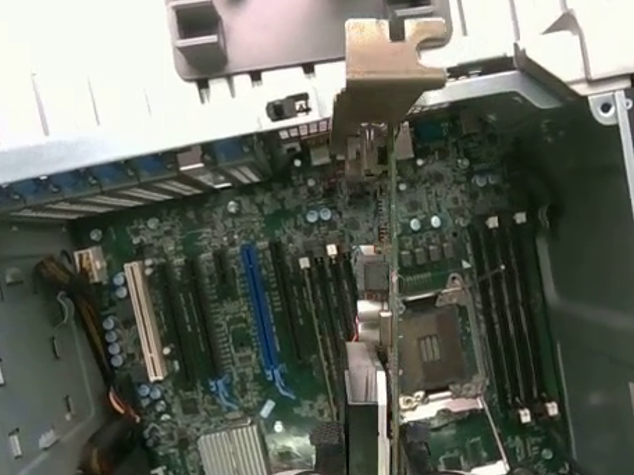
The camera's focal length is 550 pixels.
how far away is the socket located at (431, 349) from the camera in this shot Roughly 39.6 centimeters.
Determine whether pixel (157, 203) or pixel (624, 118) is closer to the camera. Pixel (624, 118).
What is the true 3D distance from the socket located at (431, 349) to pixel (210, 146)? Roughly 21.9 centimeters.
